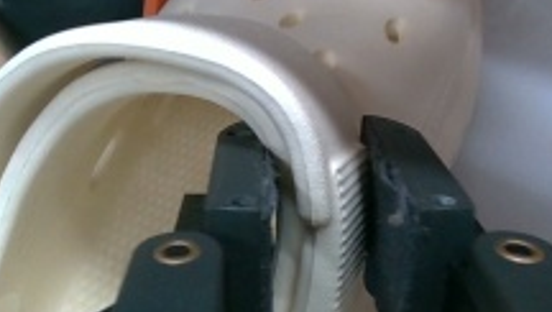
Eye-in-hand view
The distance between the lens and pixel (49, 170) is 0.123 metres.
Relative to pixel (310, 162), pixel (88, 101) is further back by 0.025 metres.
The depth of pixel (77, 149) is 0.130 metres.
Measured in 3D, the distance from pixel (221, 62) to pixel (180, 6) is 0.080 metres.
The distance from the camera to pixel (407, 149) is 0.090 metres.
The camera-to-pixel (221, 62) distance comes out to 0.093 metres.
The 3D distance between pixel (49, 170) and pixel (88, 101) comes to 0.022 metres.
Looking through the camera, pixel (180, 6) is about 0.164 metres away.
